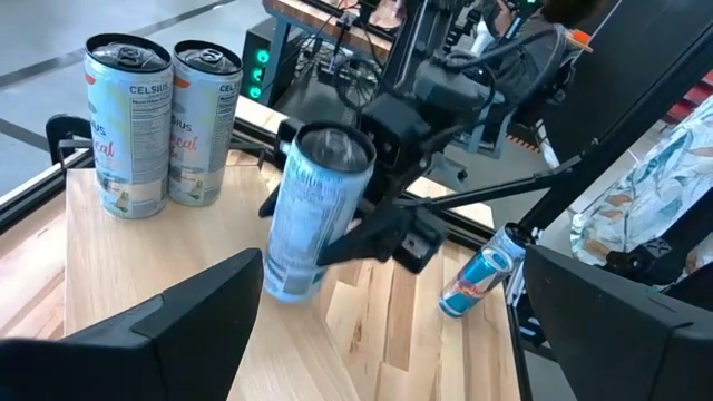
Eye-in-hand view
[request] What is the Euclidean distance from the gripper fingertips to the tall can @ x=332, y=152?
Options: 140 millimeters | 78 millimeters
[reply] 140 millimeters
